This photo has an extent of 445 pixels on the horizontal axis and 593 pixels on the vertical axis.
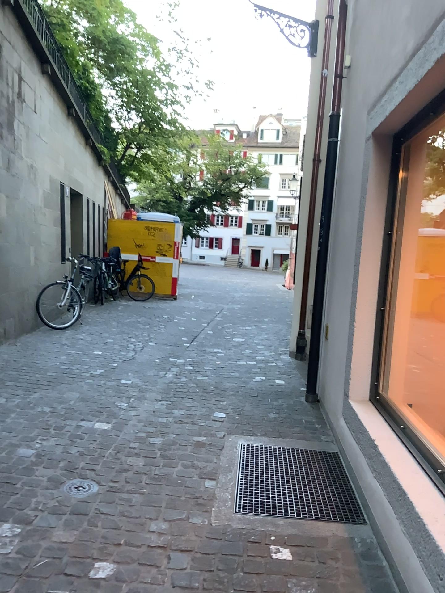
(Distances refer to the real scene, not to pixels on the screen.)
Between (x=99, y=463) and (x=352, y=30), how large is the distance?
12.4 ft

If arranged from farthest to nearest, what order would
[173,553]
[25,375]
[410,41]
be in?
[25,375]
[410,41]
[173,553]

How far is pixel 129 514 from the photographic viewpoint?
2.34 meters

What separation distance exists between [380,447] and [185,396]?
2.26 m

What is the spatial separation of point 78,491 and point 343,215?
8.87 feet

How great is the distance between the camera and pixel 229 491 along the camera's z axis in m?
2.64

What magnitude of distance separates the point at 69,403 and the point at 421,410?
2.55 meters

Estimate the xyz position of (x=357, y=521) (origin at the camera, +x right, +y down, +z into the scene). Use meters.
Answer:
(0.65, 1.12, 2.39)

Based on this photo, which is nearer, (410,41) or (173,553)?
(173,553)

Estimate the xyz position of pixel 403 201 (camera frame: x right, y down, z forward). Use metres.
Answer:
(1.13, -0.55, 3.07)

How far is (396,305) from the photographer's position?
3.16 metres

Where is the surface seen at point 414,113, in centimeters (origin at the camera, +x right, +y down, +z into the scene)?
(103, -94, 262)

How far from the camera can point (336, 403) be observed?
3.61 m

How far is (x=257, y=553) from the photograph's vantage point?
2.11 metres

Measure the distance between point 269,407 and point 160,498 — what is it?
1.79 metres

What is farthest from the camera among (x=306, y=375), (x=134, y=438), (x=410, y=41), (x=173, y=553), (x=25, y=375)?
(x=306, y=375)

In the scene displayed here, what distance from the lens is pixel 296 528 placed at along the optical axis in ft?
7.60

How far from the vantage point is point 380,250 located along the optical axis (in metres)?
3.15

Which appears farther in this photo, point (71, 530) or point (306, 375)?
point (306, 375)

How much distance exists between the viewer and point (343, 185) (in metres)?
3.98

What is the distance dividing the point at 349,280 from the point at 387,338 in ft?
1.79

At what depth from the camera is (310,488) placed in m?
2.72
